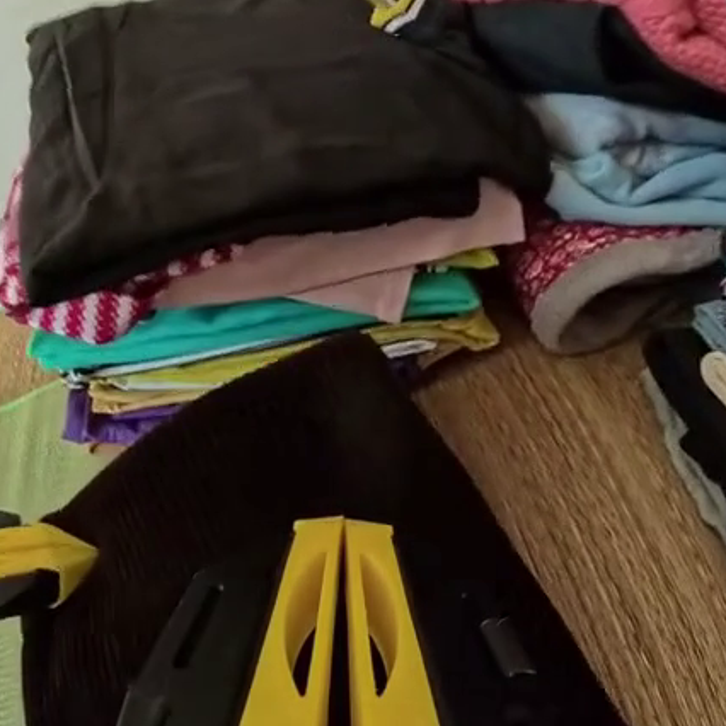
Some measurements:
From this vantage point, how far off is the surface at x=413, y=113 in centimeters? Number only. 29.7
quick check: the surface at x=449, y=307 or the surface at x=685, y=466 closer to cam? surface at x=685, y=466
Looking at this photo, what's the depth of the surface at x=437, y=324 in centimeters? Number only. 39.4
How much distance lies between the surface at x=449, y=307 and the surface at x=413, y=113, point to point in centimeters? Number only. 15.0
